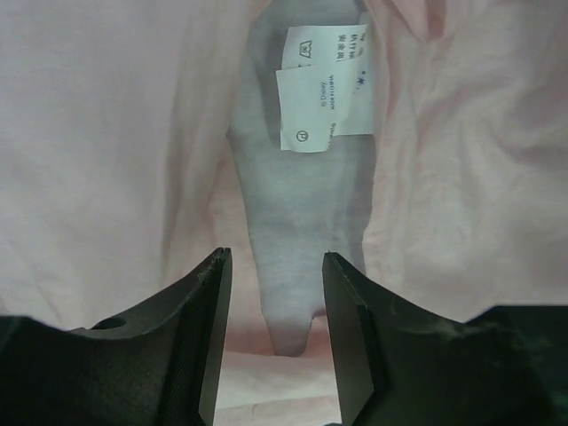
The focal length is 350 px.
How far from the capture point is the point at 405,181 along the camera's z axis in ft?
0.552

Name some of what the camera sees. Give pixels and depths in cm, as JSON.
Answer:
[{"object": "grey hollow", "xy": [302, 213], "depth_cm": 18.0}, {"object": "pale pink pillowcase", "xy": [106, 133], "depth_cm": 15.2}, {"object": "white care label", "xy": [324, 90], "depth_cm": 14.5}]

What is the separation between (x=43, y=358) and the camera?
3.6 cm

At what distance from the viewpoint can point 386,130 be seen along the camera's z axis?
0.157 metres

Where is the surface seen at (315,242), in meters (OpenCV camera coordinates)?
(0.016, 0.015, 0.187)

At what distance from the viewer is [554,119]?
6.52 inches

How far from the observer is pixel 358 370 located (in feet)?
0.279

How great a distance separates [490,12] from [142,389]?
0.595 ft

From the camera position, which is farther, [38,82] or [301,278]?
[301,278]

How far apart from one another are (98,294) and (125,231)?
0.043 m

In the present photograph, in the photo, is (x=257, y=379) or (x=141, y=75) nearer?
(x=141, y=75)

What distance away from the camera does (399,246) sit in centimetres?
19.0

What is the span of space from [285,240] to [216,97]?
3.13 inches

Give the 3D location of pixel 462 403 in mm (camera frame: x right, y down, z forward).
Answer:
(23, 24, 44)

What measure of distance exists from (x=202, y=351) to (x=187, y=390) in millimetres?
15

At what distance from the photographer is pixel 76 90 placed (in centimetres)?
14.6

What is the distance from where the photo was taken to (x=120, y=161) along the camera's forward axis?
0.514ft
